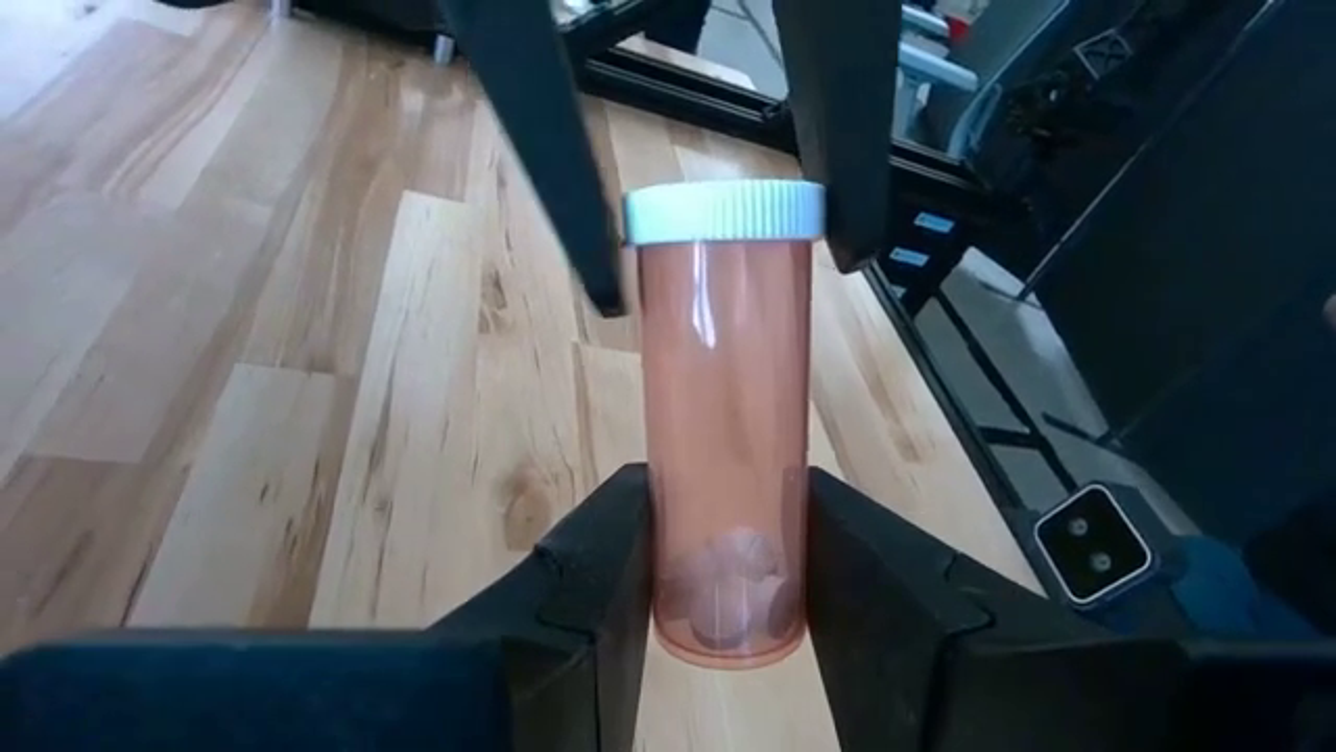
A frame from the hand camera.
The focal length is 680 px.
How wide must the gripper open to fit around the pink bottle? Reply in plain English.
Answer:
Maybe 2.1 centimetres.
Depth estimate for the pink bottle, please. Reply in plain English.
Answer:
Roughly 8.1 centimetres from the viewpoint.
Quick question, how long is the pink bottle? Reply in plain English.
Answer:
Probably 6.3 centimetres.
